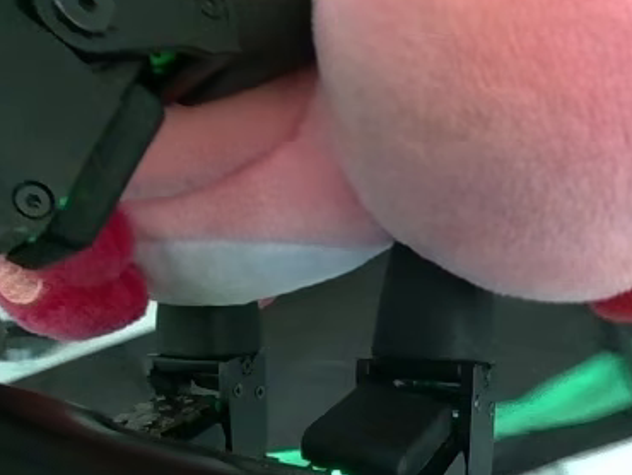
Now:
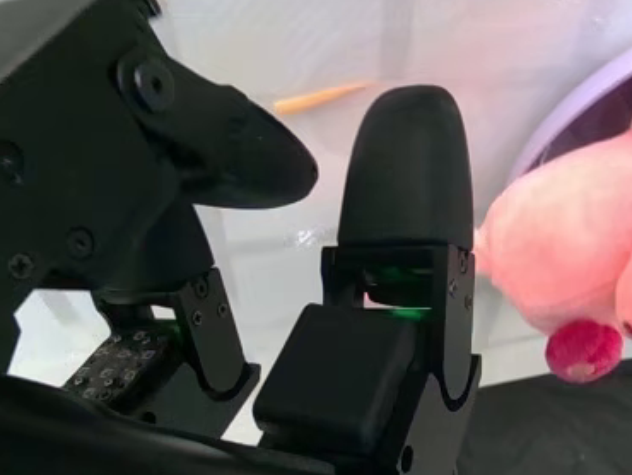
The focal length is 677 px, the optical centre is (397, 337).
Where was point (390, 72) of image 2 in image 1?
out of view
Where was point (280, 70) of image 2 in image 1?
out of view
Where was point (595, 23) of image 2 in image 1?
out of view
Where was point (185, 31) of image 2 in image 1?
out of view
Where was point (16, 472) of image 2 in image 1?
on the gripper
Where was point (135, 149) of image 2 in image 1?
on the gripper
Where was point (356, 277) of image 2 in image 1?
moved
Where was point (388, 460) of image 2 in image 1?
on the gripper
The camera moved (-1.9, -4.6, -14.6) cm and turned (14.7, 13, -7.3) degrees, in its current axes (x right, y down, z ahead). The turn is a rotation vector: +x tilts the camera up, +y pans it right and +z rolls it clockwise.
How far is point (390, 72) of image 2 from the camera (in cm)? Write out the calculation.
Same point in image 1: out of view, so can't triangulate
Depth by eye ≈ 27.8 cm
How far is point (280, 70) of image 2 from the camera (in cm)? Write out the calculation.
Same point in image 1: out of view, so can't triangulate
Depth by eye ≈ 26.3 cm
